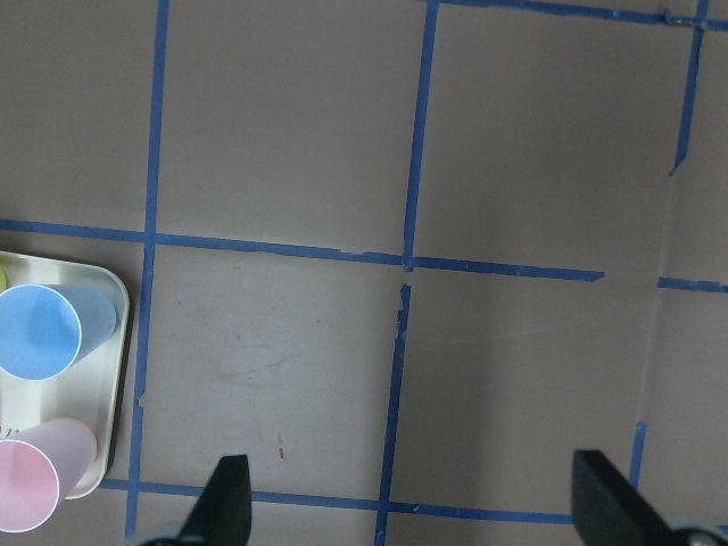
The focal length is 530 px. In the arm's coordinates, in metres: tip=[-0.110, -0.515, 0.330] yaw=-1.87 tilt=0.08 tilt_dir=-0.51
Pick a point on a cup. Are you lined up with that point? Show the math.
Cup: at (47, 457)
Spot straight below the gripper: (377, 322)
Offset right in the picture: about -0.265 m
Offset up in the picture: about -0.092 m
Picture right, in the arm's axes = (cos(yaw), sin(yaw)) = (cos(-1.87), sin(-1.87)) = (-0.295, -0.956)
Picture up, in the arm's axes = (-sin(yaw), cos(yaw)) = (0.956, -0.295)
Move = offset right * picture right + offset up * picture up = -0.265 * (-0.295, -0.956) + (-0.092) * (0.956, -0.295) = (-0.010, 0.280) m
Target = tip + move = (-0.110, -0.515) + (-0.010, 0.280) = (-0.120, -0.235) m
Distance to move = sqrt((-0.010)^2 + 0.280^2) = 0.280 m
Lined up (within 0.02 m)? 0.280 >= 0.02, so no
